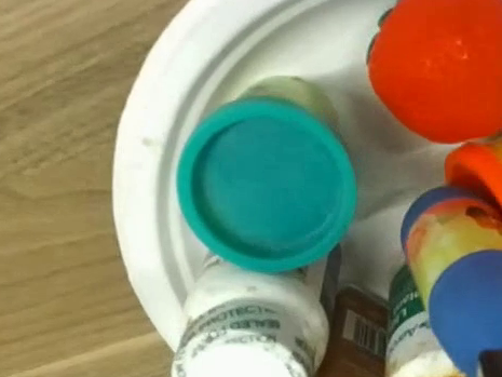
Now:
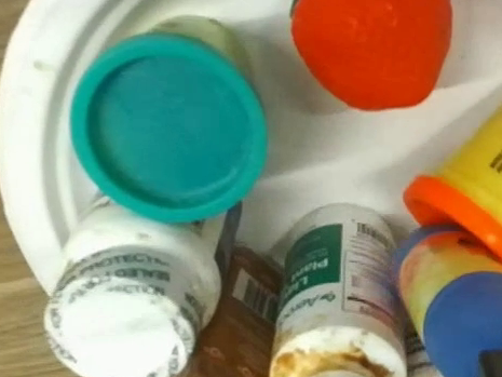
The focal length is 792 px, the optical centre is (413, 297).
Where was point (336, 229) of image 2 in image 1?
hidden
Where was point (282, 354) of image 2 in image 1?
out of view
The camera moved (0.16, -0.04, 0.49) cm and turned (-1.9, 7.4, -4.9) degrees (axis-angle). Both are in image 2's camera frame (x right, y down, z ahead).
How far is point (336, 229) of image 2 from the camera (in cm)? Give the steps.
Match in image 1: hidden, so can't triangulate
Depth ≈ 27.3 cm
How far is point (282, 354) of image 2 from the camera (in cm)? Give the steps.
Match in image 1: out of view, so can't triangulate
Depth ≈ 23.1 cm
